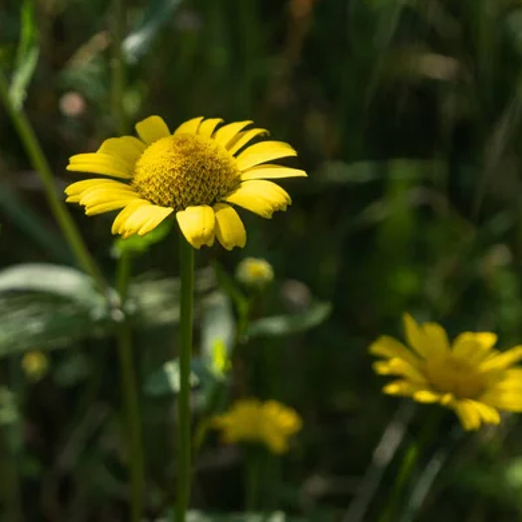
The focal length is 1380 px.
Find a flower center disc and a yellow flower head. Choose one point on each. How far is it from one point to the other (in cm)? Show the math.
Flower center disc: pixel (184, 172), depth ≈ 23.0 cm
Yellow flower head: pixel (186, 178), depth ≈ 23.0 cm
Gap in the image plane ≈ 0.1 cm
Depth gap = 23.0 - 23.0 = 0.0 cm
Distance = sqrt(gap in the image plane^2 + depth gap^2) = sqrt(0.1^2 + 0.0^2) = 0.1 cm
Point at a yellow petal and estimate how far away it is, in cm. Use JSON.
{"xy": [271, 172], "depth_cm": 23.2}
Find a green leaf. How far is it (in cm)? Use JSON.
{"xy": [26, 55], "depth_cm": 28.6}
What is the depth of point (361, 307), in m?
0.400
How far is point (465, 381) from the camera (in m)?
0.263
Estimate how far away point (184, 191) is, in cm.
23.0
